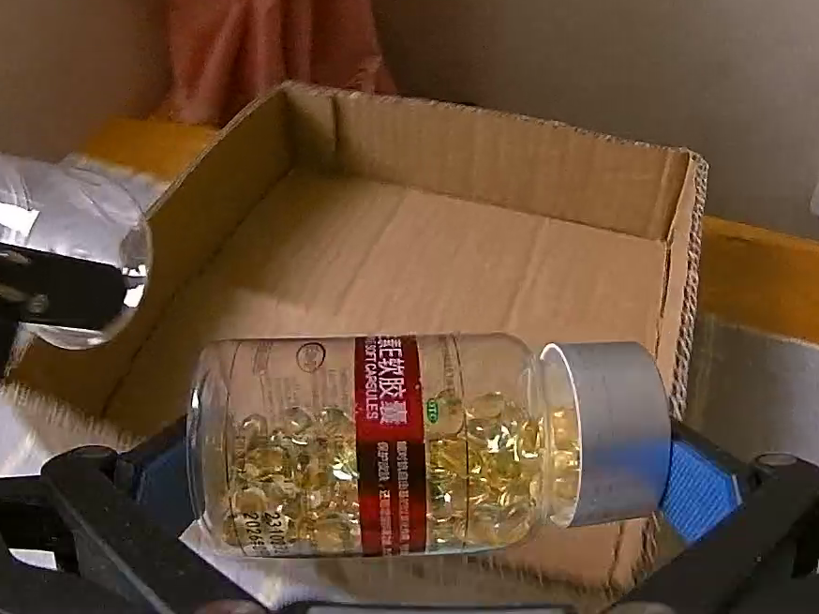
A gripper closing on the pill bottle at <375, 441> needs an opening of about 3.8 centimeters.
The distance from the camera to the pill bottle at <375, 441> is 10.9 centimeters.
